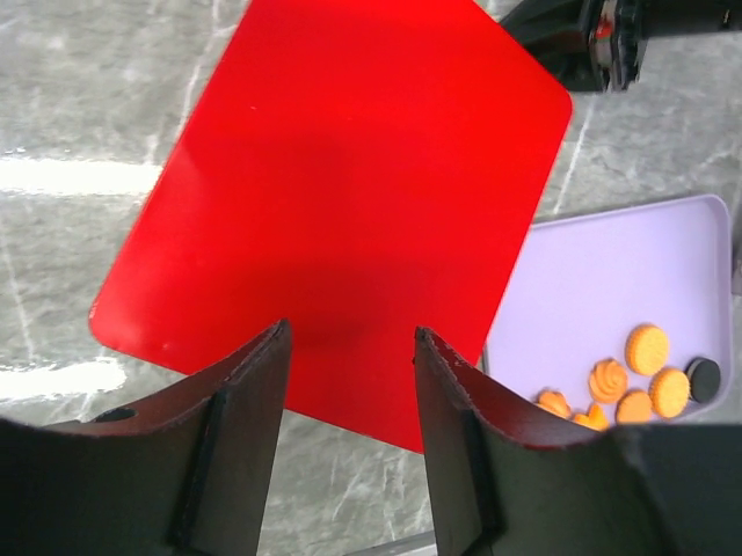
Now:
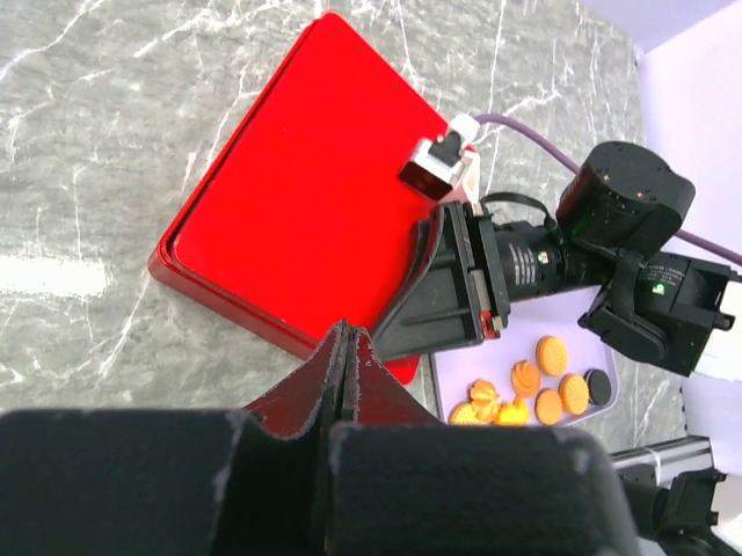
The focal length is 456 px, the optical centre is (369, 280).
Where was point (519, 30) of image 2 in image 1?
out of view
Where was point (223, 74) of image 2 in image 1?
[186, 2]
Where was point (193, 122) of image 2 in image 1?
[148, 87]
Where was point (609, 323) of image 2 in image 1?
moved
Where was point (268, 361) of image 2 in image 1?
hidden
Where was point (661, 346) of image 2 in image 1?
out of view
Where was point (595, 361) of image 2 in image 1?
[704, 345]
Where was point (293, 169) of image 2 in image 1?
[277, 177]
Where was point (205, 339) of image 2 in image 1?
hidden
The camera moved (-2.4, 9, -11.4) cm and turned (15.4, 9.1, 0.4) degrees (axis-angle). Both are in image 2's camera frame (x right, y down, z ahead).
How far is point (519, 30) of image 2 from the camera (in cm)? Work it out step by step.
Same point in image 1: out of view, so can't triangulate
Depth: about 63.8 cm
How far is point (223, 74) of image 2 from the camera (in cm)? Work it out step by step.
Same point in image 1: (186, 2)
Lens distortion: small
With the camera's turn undone = (186, 2) rotated by (-15.4, -9.1, -0.4) degrees = (122, 137)
Disparity in x = 122 - 223 = -101 px
Pixels from centre = 122 - 369 = -247 px
Depth = (focal length * move right - pixels from centre * move ahead) / disparity = (456 * (-2.4) - (-247) * (-11.4)) / (-101) = (-1094.4 - 2815.8) / (-101) = -3910.2 / (-101) = 38.7 cm
